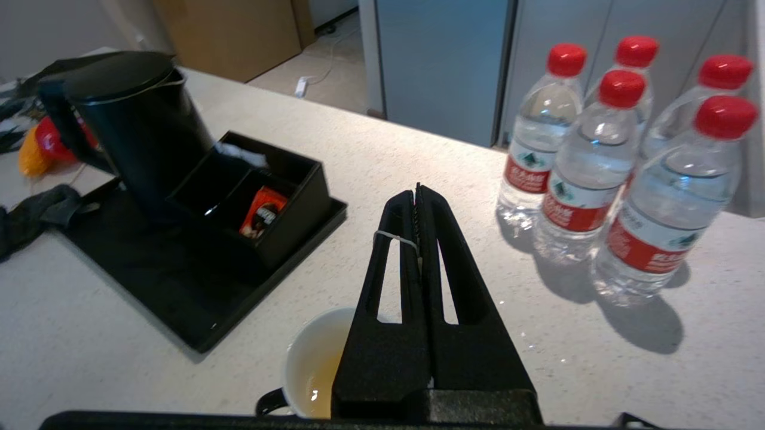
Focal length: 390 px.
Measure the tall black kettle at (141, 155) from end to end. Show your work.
Real size ≈ 20.9 cm
Edge pixels: (100, 60), (170, 221)
Size in pixels = sqrt((170 - 100)^2 + (221 - 60)^2) = 176 px
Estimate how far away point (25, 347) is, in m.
0.410
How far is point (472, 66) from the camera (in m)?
1.472
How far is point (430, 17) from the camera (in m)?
1.464
